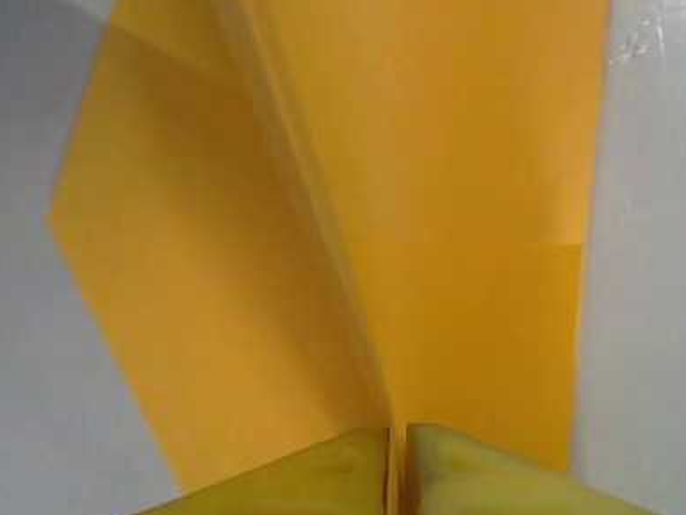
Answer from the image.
the spot at pixel [626, 136] z distance from camera ... 9.6 cm
distance from the spot at pixel [300, 91] to the spot at pixel [114, 228] ... 4.2 cm
farther target (the spot at pixel [300, 91], the spot at pixel [444, 460]) ... the spot at pixel [300, 91]
the spot at pixel [512, 34] distance from lens ... 10.4 cm
which farther the spot at pixel [485, 118] vs the spot at pixel [114, 228] ... the spot at pixel [114, 228]
the spot at pixel [116, 184] distance from viewpoint ... 13.1 cm
